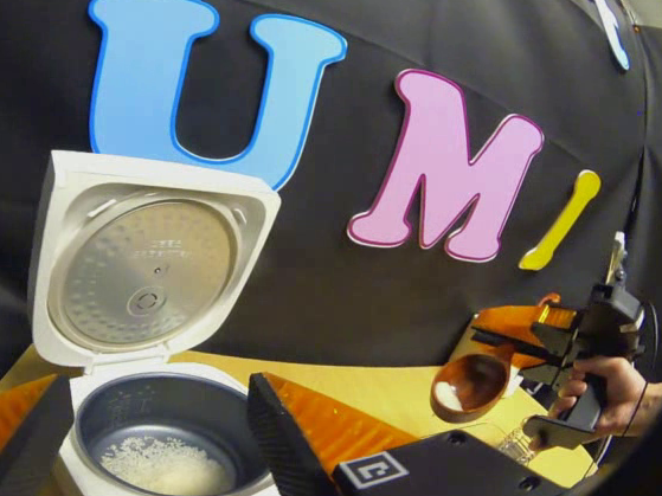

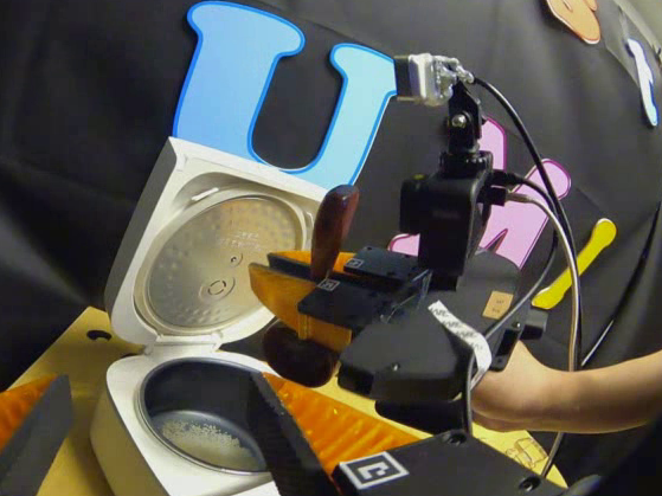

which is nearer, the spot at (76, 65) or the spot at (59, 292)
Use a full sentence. Between the spot at (59, 292) and the spot at (76, 65), the nearer to the camera turns out to be the spot at (76, 65).
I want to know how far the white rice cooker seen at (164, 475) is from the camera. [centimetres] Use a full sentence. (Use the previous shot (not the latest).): From where the picture was taken, the white rice cooker seen at (164, 475) is about 34.6 centimeters away.
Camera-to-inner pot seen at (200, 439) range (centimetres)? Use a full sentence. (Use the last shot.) Measured from the camera, the inner pot seen at (200, 439) is 41.8 centimeters away.
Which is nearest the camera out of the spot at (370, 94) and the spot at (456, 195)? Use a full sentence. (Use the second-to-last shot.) Depth-wise, of the spot at (370, 94) and the spot at (456, 195), the nearer is the spot at (370, 94).
